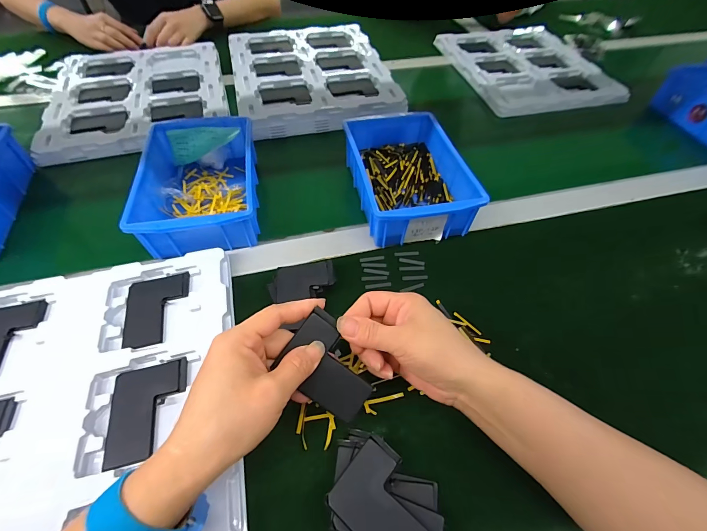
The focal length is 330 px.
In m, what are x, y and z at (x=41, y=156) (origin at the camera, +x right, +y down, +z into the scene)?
(-0.458, -0.160, 0.484)

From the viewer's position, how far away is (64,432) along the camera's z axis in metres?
0.263

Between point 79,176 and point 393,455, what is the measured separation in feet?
1.924

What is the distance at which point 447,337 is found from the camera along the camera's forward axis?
246 millimetres

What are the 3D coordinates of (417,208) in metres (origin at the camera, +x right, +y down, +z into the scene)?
(0.070, -0.063, 0.365)

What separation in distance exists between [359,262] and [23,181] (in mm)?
471

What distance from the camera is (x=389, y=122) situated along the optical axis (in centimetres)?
48.7

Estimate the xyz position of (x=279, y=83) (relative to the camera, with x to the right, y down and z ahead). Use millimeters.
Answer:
(-134, -327, 592)

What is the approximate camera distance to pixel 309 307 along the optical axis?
0.257 m

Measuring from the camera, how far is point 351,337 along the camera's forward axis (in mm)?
255

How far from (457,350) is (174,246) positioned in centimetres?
32.9

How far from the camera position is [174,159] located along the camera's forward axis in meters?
0.467

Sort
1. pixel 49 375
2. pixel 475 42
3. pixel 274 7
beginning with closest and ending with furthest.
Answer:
1. pixel 49 375
2. pixel 475 42
3. pixel 274 7

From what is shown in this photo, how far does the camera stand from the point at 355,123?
0.475m

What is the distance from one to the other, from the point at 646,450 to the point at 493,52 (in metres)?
0.829

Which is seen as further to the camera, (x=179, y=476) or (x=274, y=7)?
(x=274, y=7)

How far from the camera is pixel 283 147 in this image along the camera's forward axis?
562mm

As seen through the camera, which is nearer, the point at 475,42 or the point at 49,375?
the point at 49,375

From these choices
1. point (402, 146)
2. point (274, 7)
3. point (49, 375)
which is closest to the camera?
point (49, 375)

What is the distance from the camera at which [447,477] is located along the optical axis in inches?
10.35

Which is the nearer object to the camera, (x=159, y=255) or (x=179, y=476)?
(x=179, y=476)

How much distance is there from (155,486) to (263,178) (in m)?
0.459

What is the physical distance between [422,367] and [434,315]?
0.139ft
